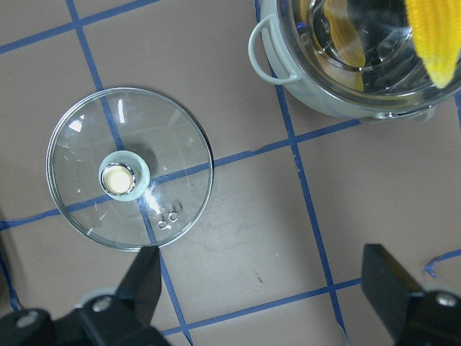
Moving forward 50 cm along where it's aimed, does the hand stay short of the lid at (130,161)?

nope

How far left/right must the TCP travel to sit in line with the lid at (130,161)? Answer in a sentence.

Relative to the jaws, the side-to-side position of the lid at (130,161) is 15.7 cm left.

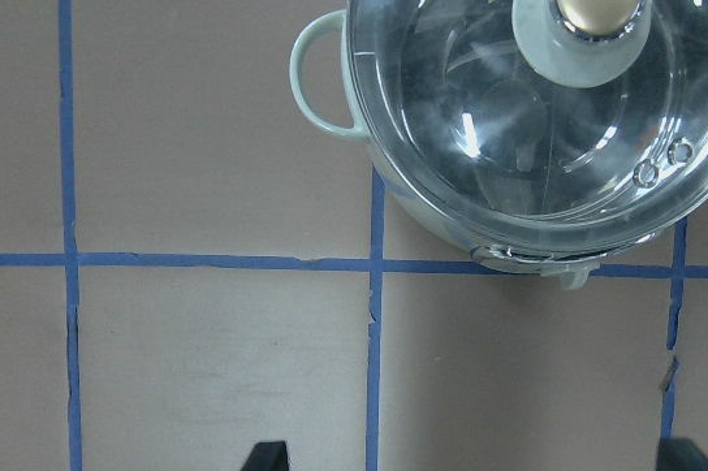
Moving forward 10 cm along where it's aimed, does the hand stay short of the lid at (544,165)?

yep

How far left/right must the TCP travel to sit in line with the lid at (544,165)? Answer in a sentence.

Relative to the jaws, the side-to-side position of the lid at (544,165) is 5.8 cm right.

